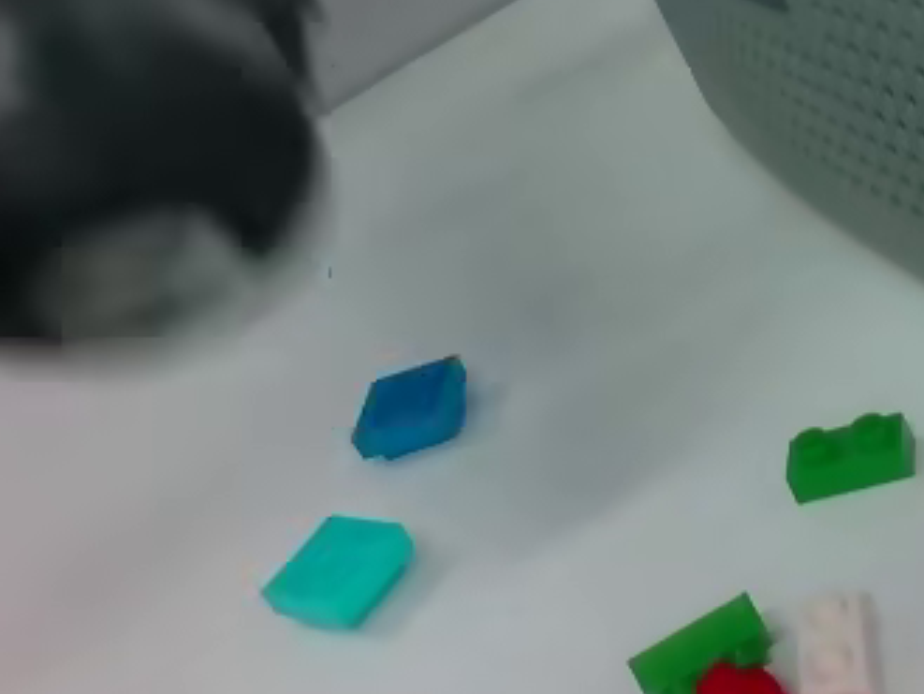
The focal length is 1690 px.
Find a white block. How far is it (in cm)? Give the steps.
Position in the image: (838, 678)
Edges: (798, 664), (871, 656)
Apparent span = sqrt((871 - 798)^2 + (664 - 656)^2) = 73 px
Physical span: about 1.6 cm
Depth = focal length * physical span / apparent span = 1690 * 1.6 / 73 = 37.0 cm
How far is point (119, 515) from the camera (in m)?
0.585
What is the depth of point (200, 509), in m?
0.566
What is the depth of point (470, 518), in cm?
49.6
